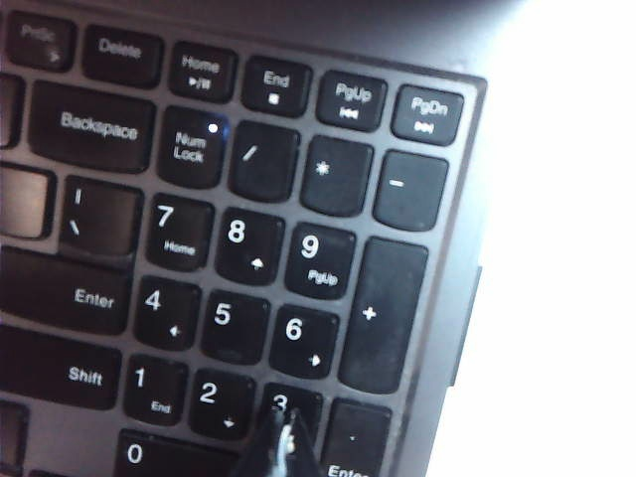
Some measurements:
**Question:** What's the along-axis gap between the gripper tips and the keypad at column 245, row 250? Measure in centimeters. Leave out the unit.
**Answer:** 2.0

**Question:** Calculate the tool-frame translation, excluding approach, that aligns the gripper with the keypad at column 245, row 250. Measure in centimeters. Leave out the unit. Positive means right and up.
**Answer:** [-0.8, 2.8]

